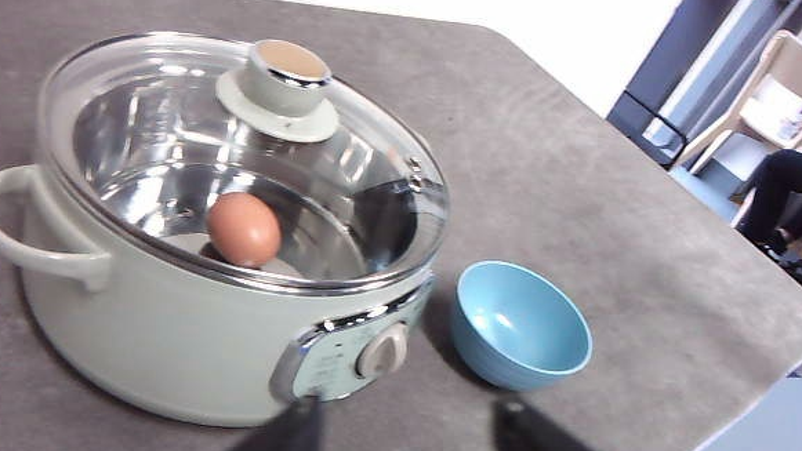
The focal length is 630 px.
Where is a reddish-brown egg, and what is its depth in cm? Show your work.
Position in the image: (245, 228)
Edge pixels: (209, 231), (280, 231)
Apparent size = 280 − 209 = 71 px
Physical size ≈ 4.4 cm
Distance from the camera = focal length × physical size ÷ apparent size = 630 × 4.4 ÷ 71 = 39.0 cm
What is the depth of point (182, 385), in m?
0.336
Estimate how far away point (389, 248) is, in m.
0.421
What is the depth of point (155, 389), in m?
0.340
